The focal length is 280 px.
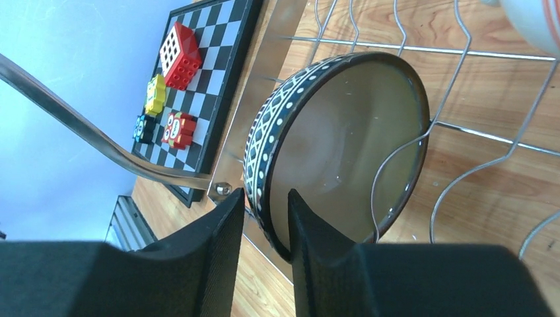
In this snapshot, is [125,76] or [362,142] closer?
[362,142]

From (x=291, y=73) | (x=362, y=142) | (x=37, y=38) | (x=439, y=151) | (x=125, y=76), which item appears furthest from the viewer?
(x=125, y=76)

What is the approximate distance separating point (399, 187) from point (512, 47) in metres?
0.114

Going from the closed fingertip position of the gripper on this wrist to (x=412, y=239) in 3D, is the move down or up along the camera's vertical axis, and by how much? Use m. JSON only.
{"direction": "down", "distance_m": 0.039}

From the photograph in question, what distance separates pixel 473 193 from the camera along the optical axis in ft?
0.584

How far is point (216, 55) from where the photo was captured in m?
0.413

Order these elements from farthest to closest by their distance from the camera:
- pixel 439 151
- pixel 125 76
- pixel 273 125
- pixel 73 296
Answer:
pixel 125 76 > pixel 439 151 > pixel 273 125 > pixel 73 296

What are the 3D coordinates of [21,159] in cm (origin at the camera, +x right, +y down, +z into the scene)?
(-48.5, 0.5, 53.3)

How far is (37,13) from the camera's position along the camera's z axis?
0.488m

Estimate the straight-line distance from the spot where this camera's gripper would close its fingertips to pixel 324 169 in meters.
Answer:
0.039

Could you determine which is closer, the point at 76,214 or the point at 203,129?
the point at 203,129

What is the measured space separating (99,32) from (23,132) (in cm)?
23.4

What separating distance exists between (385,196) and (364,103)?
0.061 meters

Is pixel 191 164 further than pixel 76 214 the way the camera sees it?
No

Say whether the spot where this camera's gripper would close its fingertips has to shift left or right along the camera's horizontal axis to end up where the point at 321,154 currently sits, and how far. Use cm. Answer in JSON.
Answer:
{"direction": "right", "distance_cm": 3.1}

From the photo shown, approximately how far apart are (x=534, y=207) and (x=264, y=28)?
338 mm

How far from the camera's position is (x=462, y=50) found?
19.7cm

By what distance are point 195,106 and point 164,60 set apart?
11.3 cm

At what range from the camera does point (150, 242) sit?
1.651ft

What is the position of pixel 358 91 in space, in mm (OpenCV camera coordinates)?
(42, -34, 147)

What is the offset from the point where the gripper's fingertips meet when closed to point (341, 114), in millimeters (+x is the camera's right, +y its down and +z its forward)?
(41, -42, 5)

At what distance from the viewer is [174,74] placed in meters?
0.443

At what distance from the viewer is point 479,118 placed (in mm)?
183

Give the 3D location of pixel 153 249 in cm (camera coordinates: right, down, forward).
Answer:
(-3.1, 2.3, 7.0)

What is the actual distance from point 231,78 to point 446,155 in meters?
0.280

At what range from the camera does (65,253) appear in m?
0.033

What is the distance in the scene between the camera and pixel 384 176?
17.3 centimetres
